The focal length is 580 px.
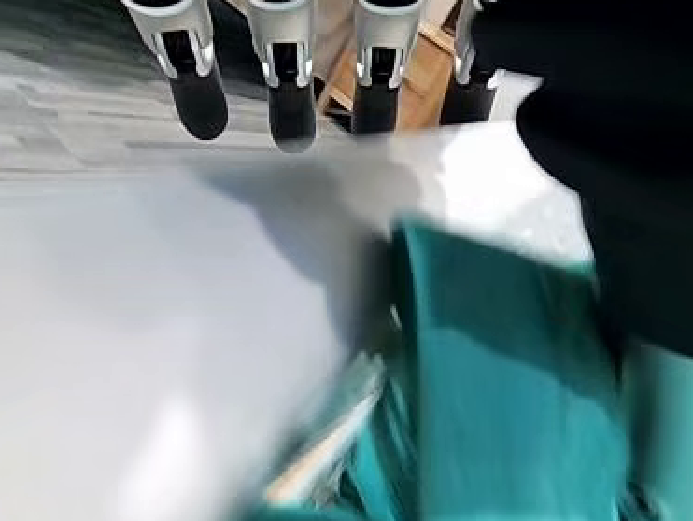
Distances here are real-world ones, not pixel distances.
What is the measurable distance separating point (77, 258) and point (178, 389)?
0.032 metres

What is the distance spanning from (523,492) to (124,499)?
0.066 meters

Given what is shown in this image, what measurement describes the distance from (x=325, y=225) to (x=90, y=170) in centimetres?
98.4

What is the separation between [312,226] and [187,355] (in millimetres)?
46

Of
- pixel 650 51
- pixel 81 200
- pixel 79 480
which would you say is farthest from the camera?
pixel 81 200

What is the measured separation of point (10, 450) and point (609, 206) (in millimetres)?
90

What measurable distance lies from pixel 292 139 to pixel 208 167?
2.7 cm

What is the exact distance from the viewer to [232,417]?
101 mm

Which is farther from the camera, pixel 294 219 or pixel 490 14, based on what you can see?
pixel 294 219

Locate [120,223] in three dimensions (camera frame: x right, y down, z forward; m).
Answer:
(-0.045, -0.007, 0.118)

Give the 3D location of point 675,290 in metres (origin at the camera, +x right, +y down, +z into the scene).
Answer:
(0.047, 0.004, 0.081)

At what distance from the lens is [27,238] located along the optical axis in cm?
10.7

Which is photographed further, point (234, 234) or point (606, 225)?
point (234, 234)

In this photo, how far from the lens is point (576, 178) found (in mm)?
78

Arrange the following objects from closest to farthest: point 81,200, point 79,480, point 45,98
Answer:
point 79,480 < point 81,200 < point 45,98

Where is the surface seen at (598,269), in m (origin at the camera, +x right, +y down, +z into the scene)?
(0.045, 0.002, 0.103)

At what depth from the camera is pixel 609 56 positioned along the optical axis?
6.5 cm

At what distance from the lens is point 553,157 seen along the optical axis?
7.8 cm

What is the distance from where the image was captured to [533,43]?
0.070 metres

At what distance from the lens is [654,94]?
6.5 centimetres

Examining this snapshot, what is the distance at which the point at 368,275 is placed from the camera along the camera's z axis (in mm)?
135

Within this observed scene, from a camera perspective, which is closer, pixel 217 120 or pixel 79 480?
pixel 79 480

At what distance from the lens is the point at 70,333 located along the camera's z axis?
9.9 cm
